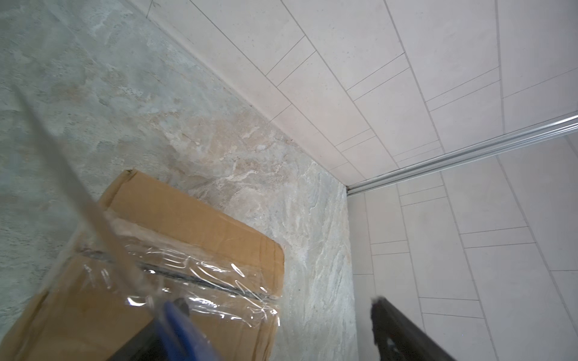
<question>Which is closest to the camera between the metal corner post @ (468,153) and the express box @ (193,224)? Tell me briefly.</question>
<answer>That's the express box.</answer>
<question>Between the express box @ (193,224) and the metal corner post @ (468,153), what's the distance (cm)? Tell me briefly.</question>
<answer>78.8cm or so.</answer>
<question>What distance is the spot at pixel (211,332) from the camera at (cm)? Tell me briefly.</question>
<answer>Roughly 16.8cm from the viewpoint.</answer>
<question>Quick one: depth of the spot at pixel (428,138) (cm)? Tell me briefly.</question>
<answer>The spot at pixel (428,138) sits about 60.0cm away.</answer>
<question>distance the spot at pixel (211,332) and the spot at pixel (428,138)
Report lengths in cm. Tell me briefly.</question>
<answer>It's about 71.0cm.</answer>
